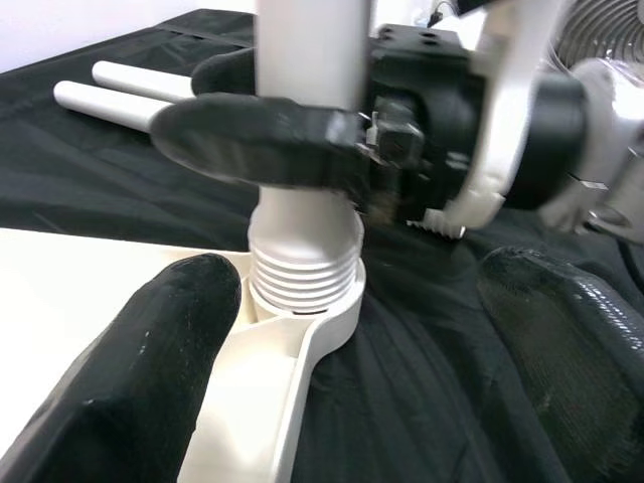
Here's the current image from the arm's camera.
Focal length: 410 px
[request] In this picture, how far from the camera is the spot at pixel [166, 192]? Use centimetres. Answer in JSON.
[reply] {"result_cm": 28.0}
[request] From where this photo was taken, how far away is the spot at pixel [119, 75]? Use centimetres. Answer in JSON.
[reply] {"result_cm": 38.0}
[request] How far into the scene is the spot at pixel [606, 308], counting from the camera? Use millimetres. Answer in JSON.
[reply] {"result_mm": 66}
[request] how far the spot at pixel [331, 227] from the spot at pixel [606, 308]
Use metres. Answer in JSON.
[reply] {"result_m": 0.104}
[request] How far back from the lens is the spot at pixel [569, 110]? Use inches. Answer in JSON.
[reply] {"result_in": 4.8}
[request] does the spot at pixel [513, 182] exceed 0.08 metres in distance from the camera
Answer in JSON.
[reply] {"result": true}
